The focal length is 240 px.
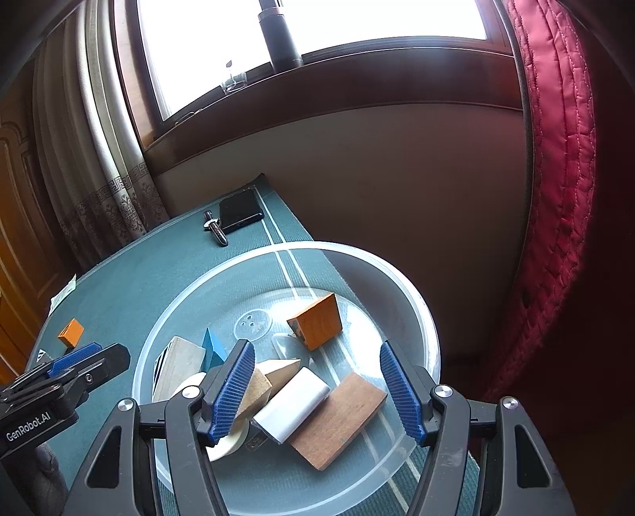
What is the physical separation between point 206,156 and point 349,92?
0.41 meters

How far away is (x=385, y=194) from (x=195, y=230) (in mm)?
383

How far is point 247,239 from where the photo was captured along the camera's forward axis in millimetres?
335

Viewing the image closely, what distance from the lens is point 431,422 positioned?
0.06 m

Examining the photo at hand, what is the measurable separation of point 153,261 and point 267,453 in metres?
0.39

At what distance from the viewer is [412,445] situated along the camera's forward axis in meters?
0.09

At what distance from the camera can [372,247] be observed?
55.9cm

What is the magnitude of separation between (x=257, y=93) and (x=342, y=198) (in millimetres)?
305

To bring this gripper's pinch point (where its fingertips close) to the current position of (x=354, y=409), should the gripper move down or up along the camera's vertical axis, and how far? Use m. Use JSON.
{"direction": "down", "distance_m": 0.037}

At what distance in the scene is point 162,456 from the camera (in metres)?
0.10

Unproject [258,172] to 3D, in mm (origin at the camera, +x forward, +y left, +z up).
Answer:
(535, 144, 257)

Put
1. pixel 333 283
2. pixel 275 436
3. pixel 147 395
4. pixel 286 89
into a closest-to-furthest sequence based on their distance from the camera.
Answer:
pixel 275 436 → pixel 147 395 → pixel 333 283 → pixel 286 89

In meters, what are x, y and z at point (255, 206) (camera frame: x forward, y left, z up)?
(0.401, 0.110, 0.127)

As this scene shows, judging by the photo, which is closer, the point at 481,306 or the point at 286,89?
the point at 286,89

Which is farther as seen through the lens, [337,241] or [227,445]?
[337,241]

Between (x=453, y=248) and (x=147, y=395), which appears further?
(x=453, y=248)

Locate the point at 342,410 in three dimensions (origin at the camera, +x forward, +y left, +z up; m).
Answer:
(0.124, -0.013, -0.074)

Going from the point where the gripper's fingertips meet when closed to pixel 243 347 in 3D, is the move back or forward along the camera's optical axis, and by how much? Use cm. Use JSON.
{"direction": "back", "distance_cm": 2.1}

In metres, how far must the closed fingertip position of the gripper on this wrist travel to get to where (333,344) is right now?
0.05

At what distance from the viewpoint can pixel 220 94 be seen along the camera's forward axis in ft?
1.54

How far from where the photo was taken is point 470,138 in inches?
12.68

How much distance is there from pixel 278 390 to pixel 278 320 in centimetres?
8.0

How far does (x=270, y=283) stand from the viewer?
0.25m

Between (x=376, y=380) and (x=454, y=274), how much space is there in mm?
477

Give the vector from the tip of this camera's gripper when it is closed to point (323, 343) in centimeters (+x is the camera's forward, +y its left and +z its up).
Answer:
(5.0, -0.2, -1.2)

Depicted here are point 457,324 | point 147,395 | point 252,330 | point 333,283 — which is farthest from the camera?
point 457,324

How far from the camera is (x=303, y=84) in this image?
1.183ft
